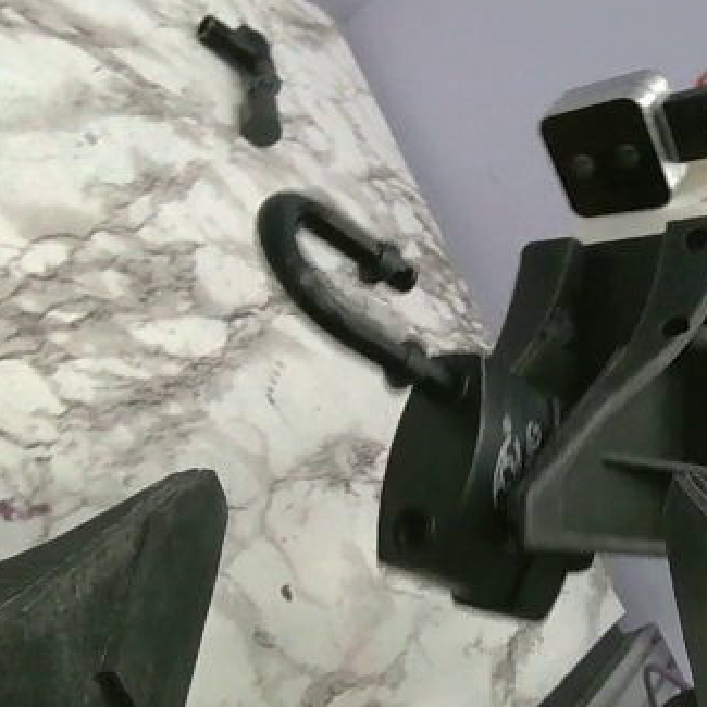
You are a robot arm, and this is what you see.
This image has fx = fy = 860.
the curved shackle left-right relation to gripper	left
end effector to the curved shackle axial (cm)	6
